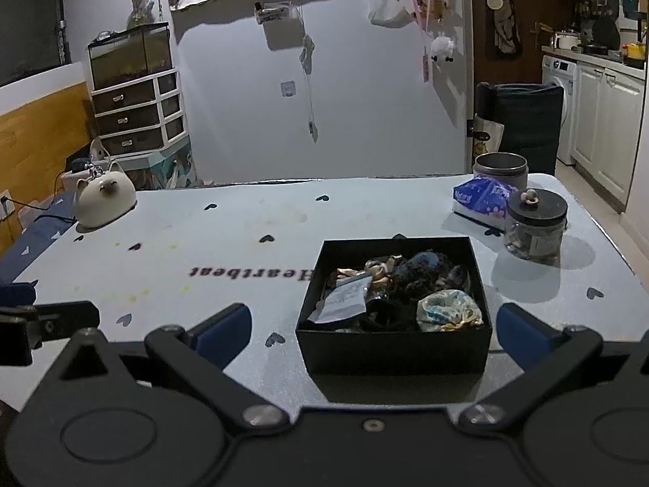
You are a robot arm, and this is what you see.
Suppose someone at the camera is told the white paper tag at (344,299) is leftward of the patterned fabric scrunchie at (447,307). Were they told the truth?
Yes
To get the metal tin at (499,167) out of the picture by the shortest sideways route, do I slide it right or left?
Right
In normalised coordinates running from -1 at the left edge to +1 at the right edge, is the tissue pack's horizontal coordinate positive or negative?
Positive
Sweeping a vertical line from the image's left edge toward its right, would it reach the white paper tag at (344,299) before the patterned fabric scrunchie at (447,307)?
Yes
